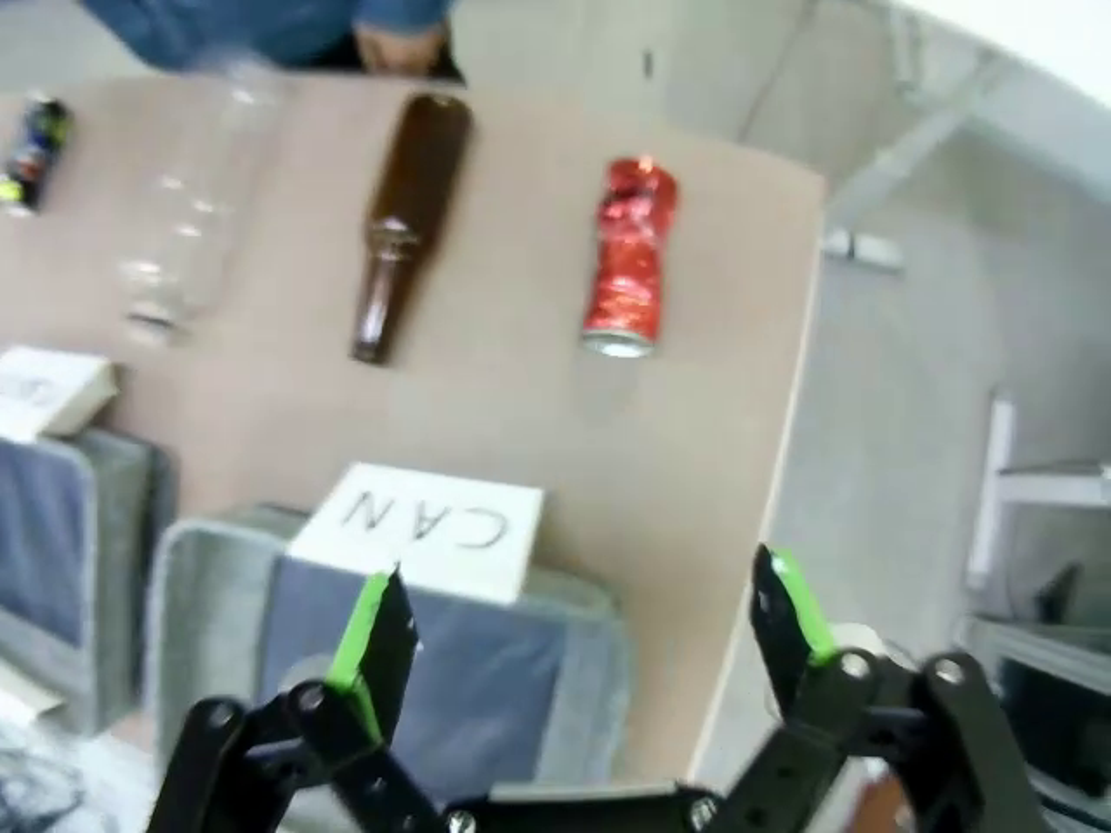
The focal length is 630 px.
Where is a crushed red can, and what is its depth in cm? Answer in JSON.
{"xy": [625, 261], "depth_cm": 39.2}
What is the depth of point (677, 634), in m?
0.419
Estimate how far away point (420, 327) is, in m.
0.431
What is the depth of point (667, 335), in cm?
43.1
